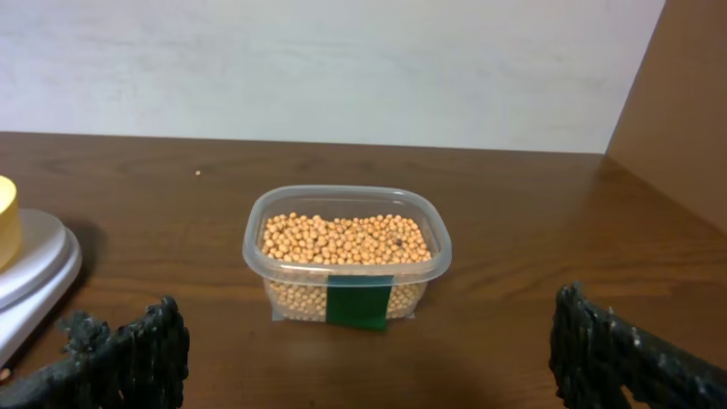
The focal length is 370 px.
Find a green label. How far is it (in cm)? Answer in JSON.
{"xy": [357, 305], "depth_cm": 27.1}
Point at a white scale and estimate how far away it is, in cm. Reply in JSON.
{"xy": [39, 274], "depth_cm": 27.2}
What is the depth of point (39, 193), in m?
0.42
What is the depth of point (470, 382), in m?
0.26
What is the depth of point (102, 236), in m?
0.36
